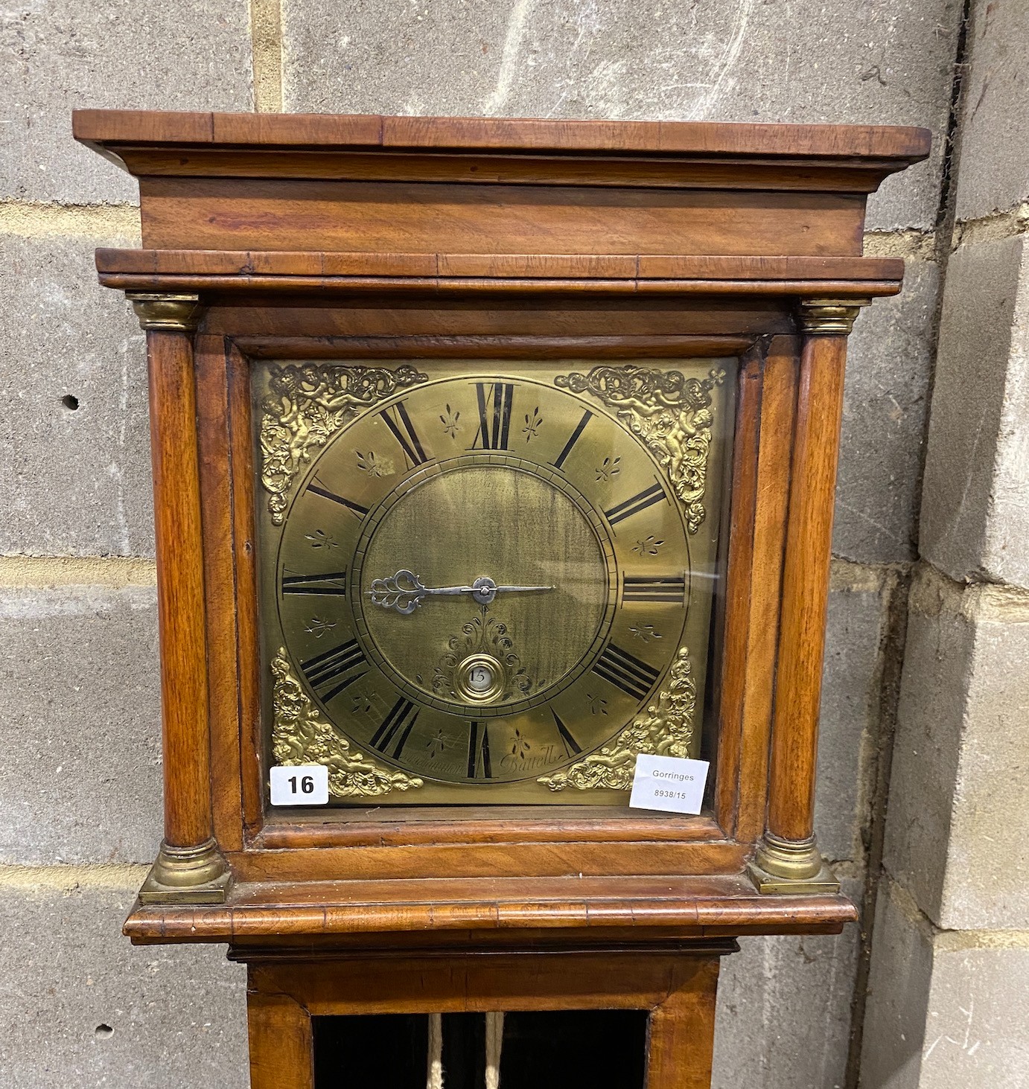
- Check the length of the turned wooden column at pixel (180, 608). In m, please.
- 0.335 m
- Give me the longest visible dimension of the decorative pierced hand at pixel (416, 590). In m, please.
- 0.106 m
- I'd like the real length of the brass column base at pixel (791, 867), please. In m, please.
- 0.051 m
